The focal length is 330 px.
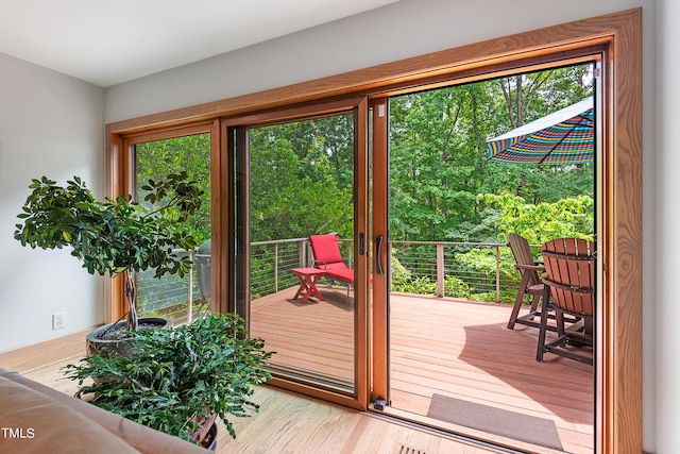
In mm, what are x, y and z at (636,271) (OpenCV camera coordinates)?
(1265, 190, 1417)

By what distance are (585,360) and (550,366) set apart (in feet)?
0.86

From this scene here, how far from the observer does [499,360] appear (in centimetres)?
273

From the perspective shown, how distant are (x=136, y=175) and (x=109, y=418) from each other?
3.15 metres

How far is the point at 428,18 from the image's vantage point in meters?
1.82

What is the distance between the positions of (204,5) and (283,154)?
0.97 meters

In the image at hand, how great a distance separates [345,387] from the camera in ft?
6.91

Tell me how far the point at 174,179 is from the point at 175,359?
4.72 feet

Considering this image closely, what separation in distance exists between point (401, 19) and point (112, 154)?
9.49 ft

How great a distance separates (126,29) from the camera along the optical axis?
2.22 meters

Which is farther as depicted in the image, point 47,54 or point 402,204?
point 402,204

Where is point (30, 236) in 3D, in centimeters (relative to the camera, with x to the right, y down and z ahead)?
(-167, 5, 179)

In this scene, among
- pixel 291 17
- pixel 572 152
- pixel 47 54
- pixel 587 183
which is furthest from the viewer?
pixel 587 183

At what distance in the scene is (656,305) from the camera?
1.39m

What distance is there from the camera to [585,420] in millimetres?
1941

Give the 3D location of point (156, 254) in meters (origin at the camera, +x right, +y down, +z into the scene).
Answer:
(-1.14, 0.17, 2.06)

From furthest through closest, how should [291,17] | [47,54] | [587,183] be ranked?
1. [587,183]
2. [47,54]
3. [291,17]

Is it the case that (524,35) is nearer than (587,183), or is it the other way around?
(524,35)

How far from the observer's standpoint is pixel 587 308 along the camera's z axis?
2.37 m

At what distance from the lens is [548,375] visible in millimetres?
2467

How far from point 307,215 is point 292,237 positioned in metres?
0.19

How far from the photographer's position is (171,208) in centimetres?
282

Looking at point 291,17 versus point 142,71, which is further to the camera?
point 142,71
